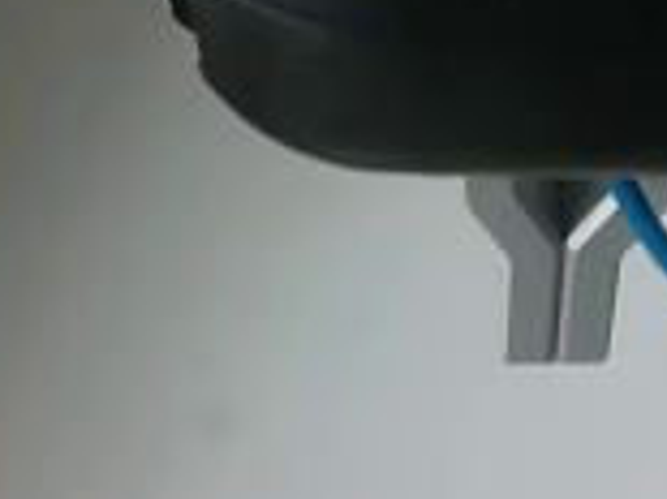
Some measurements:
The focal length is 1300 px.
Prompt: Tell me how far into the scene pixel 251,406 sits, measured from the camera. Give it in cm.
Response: 128.4 cm.

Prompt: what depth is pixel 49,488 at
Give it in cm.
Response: 139.9 cm.

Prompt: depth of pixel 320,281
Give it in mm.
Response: 1315 mm.

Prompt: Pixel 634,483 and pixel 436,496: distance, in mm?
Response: 182 mm.

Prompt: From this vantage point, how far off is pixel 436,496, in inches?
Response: 43.2 in.

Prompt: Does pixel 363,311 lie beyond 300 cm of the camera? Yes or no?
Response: No.

